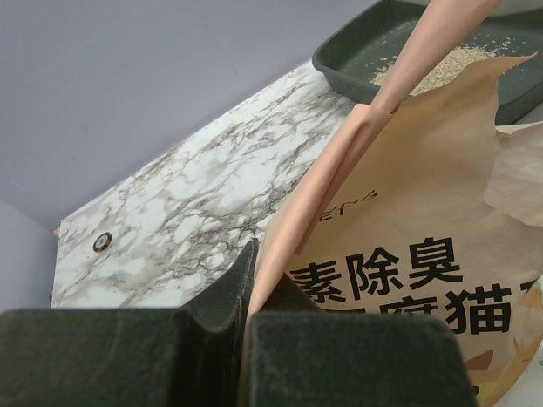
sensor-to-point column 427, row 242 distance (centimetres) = 14.7
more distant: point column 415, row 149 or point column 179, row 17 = point column 179, row 17
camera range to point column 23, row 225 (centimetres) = 67.8
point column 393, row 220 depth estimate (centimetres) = 14.6
